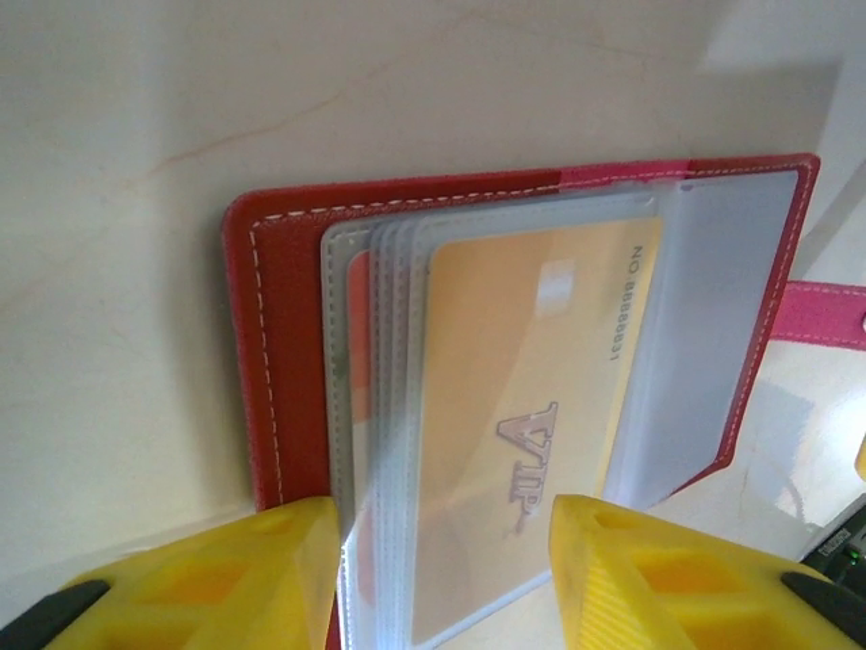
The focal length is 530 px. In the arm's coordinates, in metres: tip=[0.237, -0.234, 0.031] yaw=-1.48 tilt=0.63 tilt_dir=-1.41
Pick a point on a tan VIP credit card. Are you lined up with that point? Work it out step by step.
Tan VIP credit card: at (527, 408)
Spot straight below the gripper: (414, 494)
Error right in the image: about 0.027 m
Error up in the image: about 0.009 m
Image right, in the arm's axes = (cos(yaw), sin(yaw)) = (cos(-1.48), sin(-1.48)) = (0.091, -0.996)
Image up, in the arm's axes = (-sin(yaw), cos(yaw)) = (0.996, 0.091)
Move = error right * image right + error up * image up = 0.027 * (0.091, -0.996) + 0.009 * (0.996, 0.091) = (0.011, -0.026) m
Target = tip + move = (0.237, -0.234) + (0.011, -0.026) = (0.248, -0.260) m
Distance to move = sqrt(0.011^2 + (-0.026)^2) = 0.028 m
Lined up (within 0.02 m)? 0.028 >= 0.02, so no
